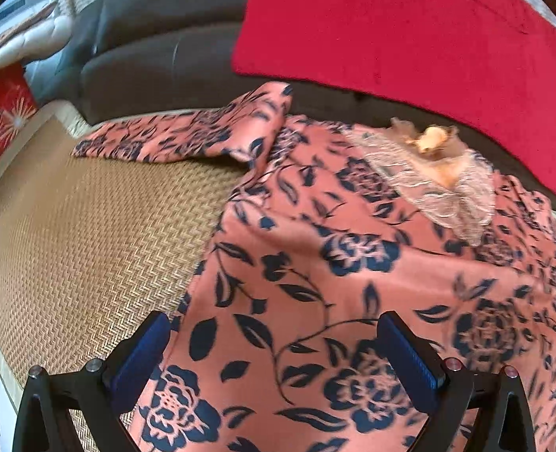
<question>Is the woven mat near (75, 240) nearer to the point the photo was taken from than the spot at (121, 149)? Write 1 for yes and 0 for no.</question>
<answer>1</answer>
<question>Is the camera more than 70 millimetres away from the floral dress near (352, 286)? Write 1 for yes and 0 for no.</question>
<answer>1</answer>
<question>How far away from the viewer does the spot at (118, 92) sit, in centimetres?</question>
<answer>39.2</answer>
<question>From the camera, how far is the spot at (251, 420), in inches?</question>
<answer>4.9</answer>
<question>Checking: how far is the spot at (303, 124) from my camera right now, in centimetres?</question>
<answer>31.1</answer>
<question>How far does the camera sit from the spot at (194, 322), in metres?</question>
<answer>0.161</answer>
